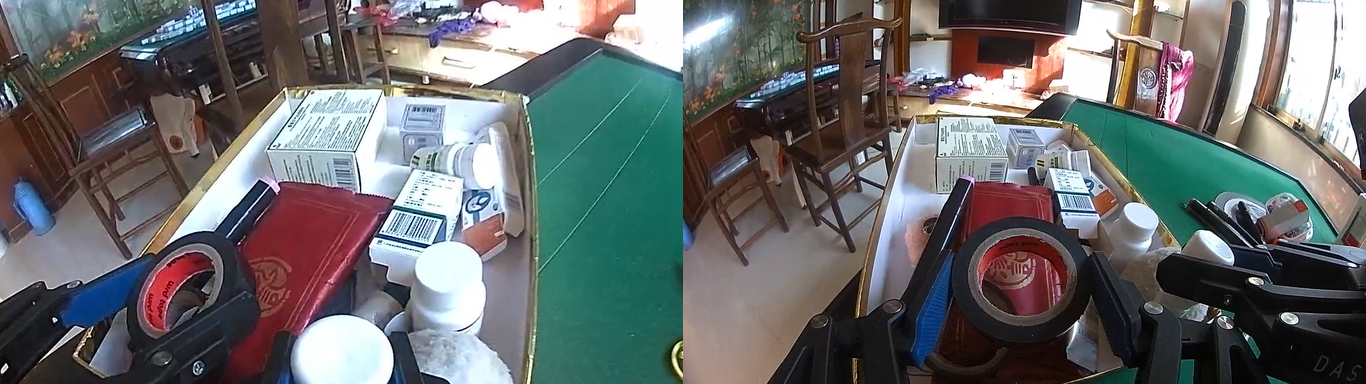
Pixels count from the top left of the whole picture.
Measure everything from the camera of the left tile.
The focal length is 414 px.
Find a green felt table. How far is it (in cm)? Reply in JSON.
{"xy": [648, 197], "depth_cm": 26.4}
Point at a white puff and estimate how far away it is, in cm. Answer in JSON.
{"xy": [464, 364], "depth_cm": 13.9}
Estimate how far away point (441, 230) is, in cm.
23.1
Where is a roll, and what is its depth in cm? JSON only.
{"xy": [206, 251], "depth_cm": 17.4}
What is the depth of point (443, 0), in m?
2.279
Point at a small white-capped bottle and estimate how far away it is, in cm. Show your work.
Position in the image: (344, 381)
Opposite edges: (295, 382), (388, 382)
Apparent size = 388 − 295 = 93 px
Actual size ≈ 2.4 cm
Distance from the camera = focal length × actual size ÷ apparent size = 414 × 2.4 ÷ 93 = 10.7 cm
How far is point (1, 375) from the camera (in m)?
0.114
